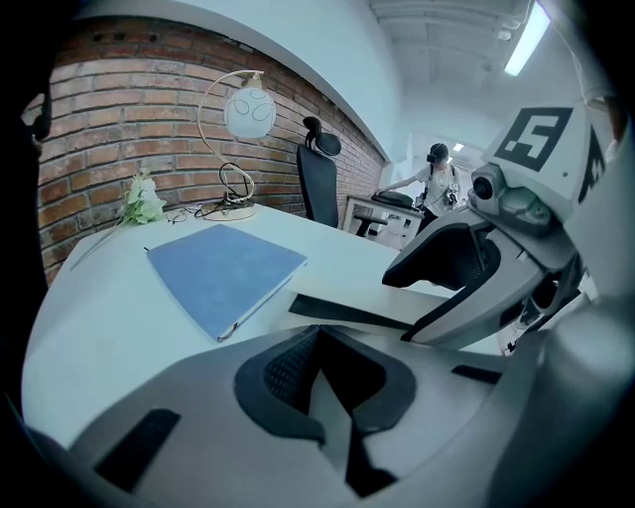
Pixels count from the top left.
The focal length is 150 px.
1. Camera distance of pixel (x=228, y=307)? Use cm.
About 12.0 cm
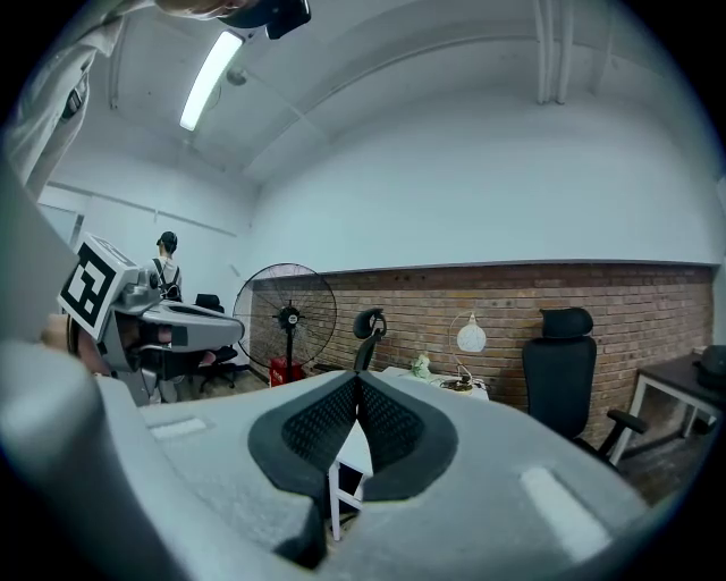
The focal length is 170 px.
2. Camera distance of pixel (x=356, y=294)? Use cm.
About 139.8 cm
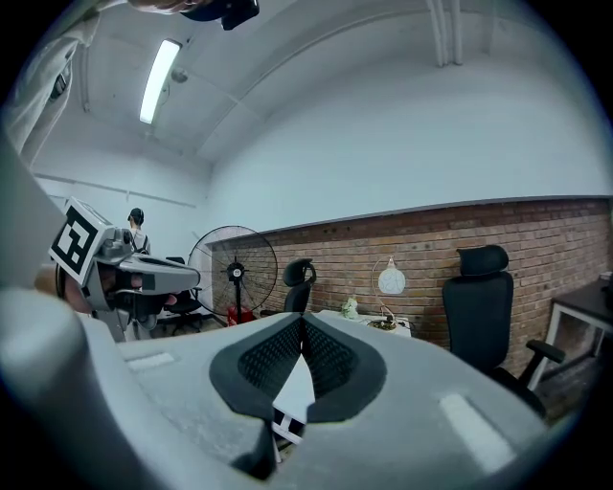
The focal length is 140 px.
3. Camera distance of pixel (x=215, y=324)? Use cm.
About 205.0 cm
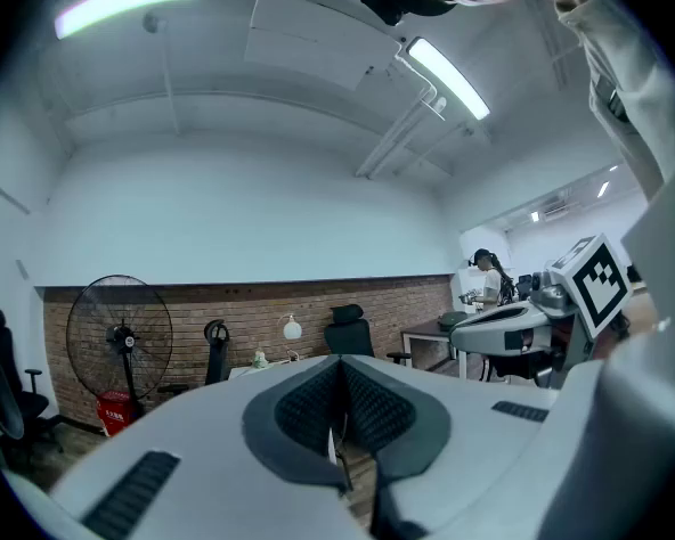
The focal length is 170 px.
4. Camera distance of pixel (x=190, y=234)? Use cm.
About 112.4 cm
